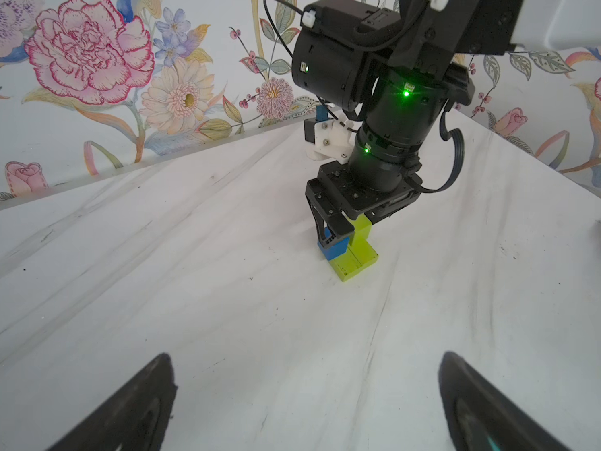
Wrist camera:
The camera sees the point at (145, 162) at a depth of 521 millimetres.
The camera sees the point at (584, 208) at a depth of 460 millimetres.
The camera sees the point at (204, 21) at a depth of 439 millimetres.
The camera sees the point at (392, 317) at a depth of 336 millimetres.
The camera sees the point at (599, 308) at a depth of 351 millimetres.
